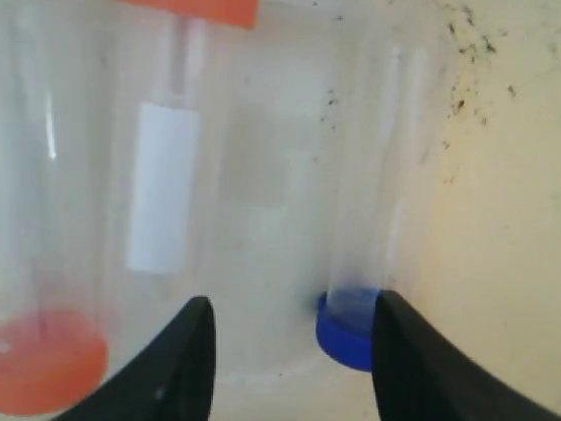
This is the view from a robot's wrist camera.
**Let me check the distance from the blue cap at <345, 330> to the surface at <121, 346>. Reply in plain English.**
A string stretched from the blue cap at <345, 330> to the surface at <121, 346> would measure 7.1 centimeters.

**Of the surface at <208, 388> and the surface at <425, 146>, which has the smaller depth? Reply in plain English.**
Comparing how far the surface at <208, 388> and the surface at <425, 146> are from the camera, the nearer is the surface at <208, 388>.

**Is the camera more than 10 centimeters away from the blue cap at <345, 330>? True or false?**
true

**Length of the straight line joining the surface at <265, 70> and the surface at <251, 279>? Reply in plain English.**
The segment joining the surface at <265, 70> and the surface at <251, 279> has a length of 6.7 centimeters.

